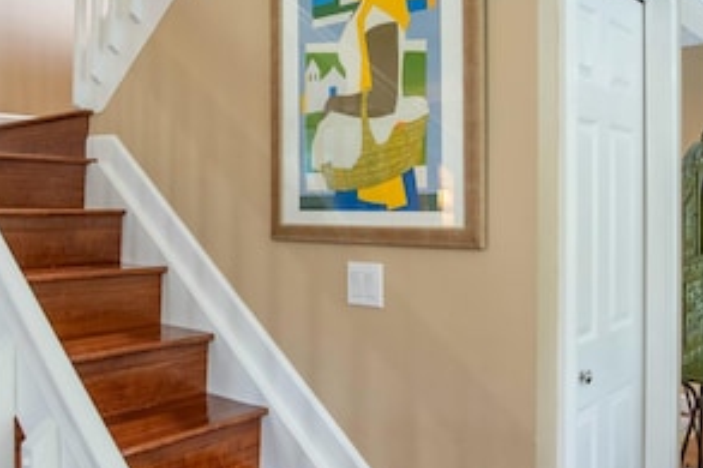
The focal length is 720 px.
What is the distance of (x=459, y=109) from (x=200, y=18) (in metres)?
1.05

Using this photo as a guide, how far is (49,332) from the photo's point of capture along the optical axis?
41.8 inches

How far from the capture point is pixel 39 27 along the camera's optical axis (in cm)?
347

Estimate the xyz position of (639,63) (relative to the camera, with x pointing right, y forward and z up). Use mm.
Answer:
(923, 2407, 555)

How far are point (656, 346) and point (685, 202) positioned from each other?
126 cm

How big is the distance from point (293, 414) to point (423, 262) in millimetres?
632

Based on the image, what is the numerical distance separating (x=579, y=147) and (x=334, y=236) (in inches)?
27.3

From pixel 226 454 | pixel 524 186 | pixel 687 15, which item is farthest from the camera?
pixel 687 15

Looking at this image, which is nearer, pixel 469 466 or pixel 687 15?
pixel 469 466

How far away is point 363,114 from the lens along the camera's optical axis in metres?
1.97

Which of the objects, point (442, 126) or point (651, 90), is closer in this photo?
point (442, 126)

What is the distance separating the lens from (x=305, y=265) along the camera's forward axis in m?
2.13

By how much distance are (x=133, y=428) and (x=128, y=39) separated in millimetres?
1399

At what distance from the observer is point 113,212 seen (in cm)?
254

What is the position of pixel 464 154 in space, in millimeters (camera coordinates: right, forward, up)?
(270, 1795, 196)

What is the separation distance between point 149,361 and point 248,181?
624 mm

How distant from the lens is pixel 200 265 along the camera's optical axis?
7.79 ft

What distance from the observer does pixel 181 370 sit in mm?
2232

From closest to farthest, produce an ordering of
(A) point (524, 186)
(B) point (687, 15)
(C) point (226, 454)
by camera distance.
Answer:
(A) point (524, 186) → (C) point (226, 454) → (B) point (687, 15)

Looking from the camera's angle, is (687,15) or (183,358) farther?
(687,15)

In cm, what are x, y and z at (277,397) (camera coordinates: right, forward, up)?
(-23, 217, -49)

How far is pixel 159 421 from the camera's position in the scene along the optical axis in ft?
6.72

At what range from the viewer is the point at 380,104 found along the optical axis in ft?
6.35
